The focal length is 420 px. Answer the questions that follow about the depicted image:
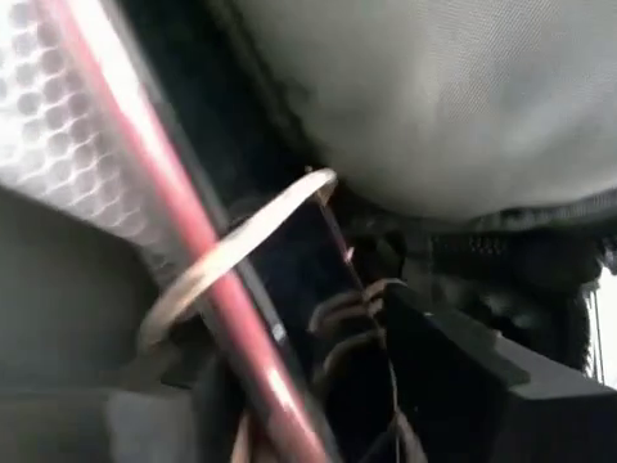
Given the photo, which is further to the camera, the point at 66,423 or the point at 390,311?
the point at 390,311

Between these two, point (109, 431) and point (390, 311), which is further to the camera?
point (390, 311)

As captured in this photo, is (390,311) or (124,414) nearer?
(124,414)

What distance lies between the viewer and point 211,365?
0.06 meters

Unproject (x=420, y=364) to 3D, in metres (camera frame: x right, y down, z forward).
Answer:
(0.023, 0.027, 0.086)

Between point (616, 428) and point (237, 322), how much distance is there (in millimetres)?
54

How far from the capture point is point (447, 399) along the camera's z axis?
7.6 centimetres

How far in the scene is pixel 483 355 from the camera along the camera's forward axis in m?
0.07

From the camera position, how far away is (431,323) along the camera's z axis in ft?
0.27

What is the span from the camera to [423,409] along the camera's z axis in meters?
0.09

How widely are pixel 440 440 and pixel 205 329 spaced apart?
1.92 inches

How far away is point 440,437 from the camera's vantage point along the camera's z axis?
0.08 m

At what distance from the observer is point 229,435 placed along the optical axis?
77mm

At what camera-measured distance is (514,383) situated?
0.06 m

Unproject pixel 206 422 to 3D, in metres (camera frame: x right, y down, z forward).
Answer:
(-0.016, 0.029, 0.062)

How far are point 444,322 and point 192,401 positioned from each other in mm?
49

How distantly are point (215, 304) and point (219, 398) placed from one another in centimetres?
1.6
